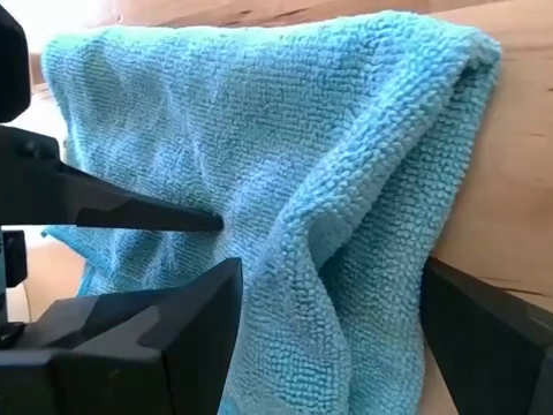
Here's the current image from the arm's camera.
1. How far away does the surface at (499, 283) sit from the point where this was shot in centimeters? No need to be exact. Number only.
9
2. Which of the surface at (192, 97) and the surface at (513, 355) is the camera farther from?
surface at (192, 97)
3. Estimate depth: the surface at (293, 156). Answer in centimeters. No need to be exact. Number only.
12
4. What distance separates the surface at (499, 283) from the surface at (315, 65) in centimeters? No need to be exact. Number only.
8
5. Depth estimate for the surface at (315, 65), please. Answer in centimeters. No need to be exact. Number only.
11
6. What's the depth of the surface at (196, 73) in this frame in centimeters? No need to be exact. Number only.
14
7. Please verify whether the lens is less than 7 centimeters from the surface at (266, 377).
no
